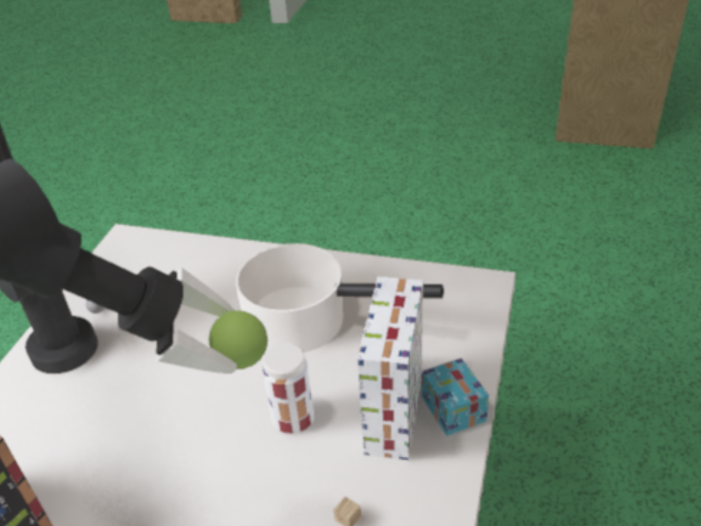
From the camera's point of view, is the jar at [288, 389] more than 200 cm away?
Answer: Nope
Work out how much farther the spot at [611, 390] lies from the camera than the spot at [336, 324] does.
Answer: 72 cm
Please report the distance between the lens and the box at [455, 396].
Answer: 104 cm
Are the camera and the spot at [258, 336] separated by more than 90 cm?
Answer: Nope
